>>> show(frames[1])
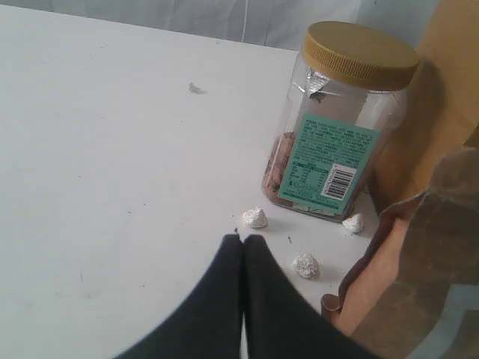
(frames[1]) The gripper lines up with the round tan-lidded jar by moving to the right.
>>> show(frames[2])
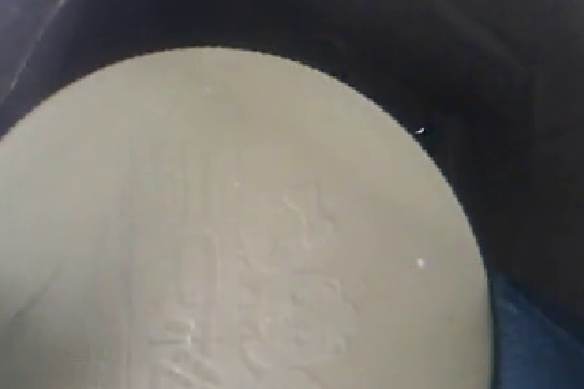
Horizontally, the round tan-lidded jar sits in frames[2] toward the left.
